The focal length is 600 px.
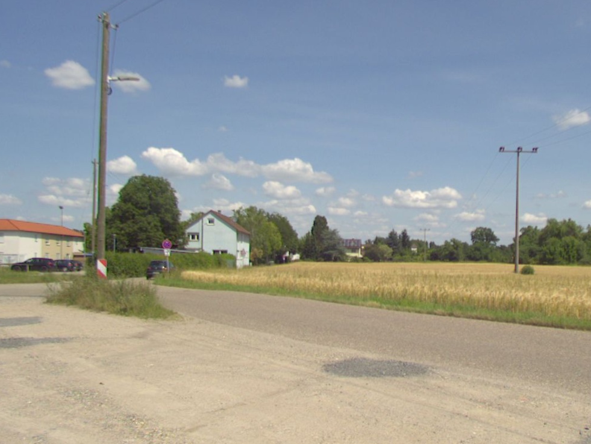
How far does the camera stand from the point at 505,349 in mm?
8641

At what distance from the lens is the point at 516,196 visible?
191 ft

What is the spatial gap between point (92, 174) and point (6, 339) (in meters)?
41.6

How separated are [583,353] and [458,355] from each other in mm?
1820

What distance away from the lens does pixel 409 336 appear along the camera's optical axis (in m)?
10.3

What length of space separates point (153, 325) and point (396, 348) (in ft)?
20.7

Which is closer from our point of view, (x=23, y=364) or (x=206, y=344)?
(x=23, y=364)

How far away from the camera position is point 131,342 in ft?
35.1

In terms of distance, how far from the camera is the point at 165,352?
9.56 meters

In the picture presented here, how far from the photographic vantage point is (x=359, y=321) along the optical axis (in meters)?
12.9

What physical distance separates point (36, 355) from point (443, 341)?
628 centimetres

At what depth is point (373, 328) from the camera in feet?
37.8

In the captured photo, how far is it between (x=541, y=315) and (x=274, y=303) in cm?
807

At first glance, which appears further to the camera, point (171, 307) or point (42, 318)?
point (171, 307)

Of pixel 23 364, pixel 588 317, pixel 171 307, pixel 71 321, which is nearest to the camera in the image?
pixel 23 364

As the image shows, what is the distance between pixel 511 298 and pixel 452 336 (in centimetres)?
481

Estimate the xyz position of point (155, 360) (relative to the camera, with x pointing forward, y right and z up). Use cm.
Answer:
(899, -199, -196)

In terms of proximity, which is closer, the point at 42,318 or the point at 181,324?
the point at 181,324

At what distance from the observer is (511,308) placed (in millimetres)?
14160

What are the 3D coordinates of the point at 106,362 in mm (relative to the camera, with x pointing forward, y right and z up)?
(8790, -2604, -1925)

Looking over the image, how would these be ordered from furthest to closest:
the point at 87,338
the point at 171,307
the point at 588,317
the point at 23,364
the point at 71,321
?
the point at 171,307, the point at 71,321, the point at 588,317, the point at 87,338, the point at 23,364

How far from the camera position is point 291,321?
13.1 metres

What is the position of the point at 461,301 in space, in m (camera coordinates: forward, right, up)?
(15.75, 4.51, -2.07)
